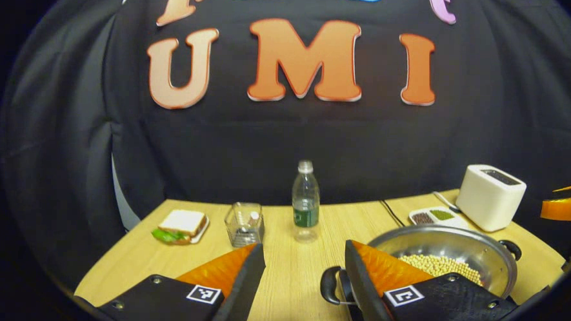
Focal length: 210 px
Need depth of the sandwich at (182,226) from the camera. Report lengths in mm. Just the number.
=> 493
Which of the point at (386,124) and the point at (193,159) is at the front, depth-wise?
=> point at (386,124)
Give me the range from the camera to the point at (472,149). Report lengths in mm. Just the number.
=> 642
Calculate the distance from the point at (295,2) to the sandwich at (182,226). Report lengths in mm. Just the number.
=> 858
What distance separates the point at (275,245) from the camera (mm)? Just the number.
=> 504
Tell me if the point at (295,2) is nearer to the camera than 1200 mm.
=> yes
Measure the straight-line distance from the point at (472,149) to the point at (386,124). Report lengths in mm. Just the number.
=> 504
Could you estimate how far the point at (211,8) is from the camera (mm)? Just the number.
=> 506
